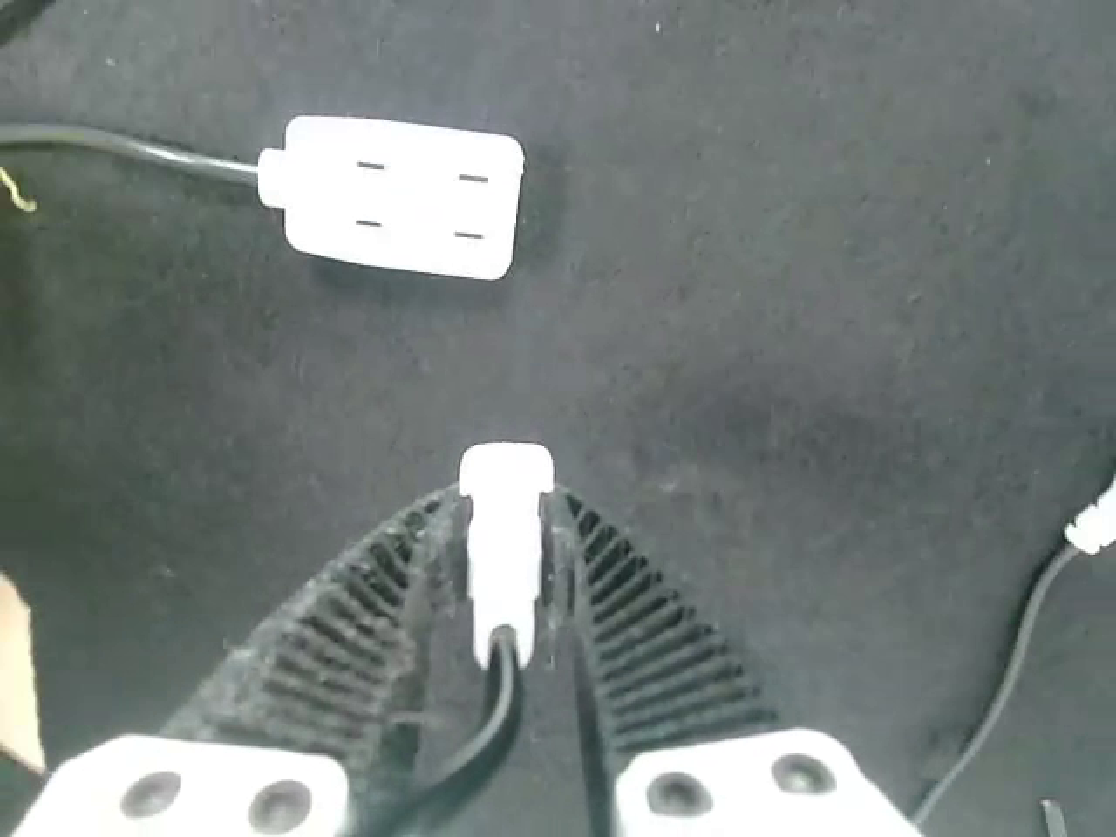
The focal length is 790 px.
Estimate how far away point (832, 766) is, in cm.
7.6
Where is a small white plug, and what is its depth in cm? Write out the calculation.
Pixel: (506, 475)
Edges: (506, 443), (506, 625)
Size in the image = 625 - 443 = 182 px
Real size ~ 2.9 cm
Distance = focal length * real size / size in the image = 790 * 2.9 / 182 = 12.6 cm
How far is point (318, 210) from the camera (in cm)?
17.5
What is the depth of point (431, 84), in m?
0.177
